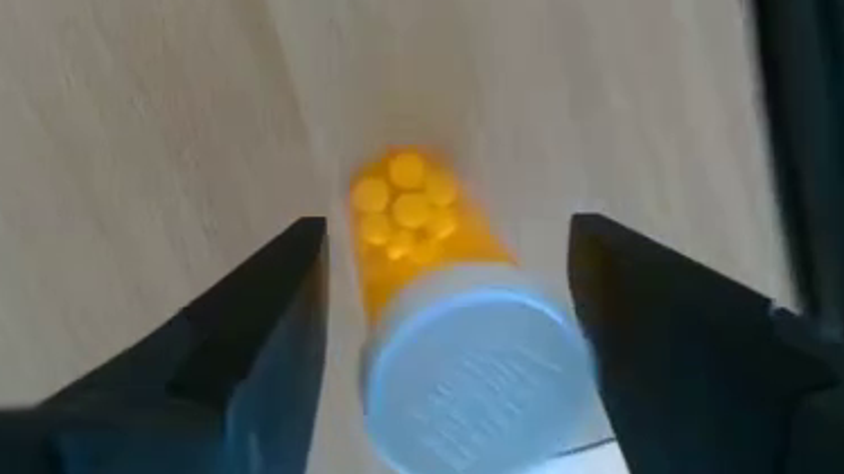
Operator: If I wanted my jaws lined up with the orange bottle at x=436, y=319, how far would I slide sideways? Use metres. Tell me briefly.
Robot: About 0.004 m to the left.
